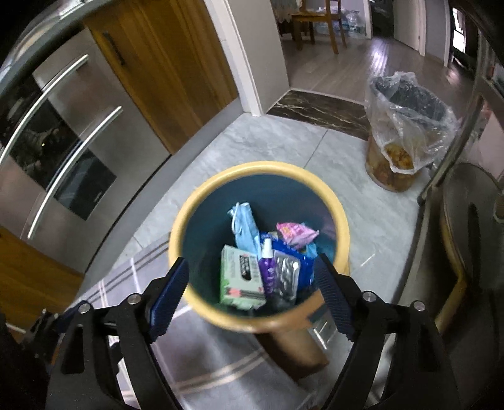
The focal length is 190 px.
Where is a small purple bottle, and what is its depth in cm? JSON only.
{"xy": [266, 262], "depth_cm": 37.0}
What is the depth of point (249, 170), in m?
0.324
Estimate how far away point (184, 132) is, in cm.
67.9
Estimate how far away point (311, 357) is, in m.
0.344
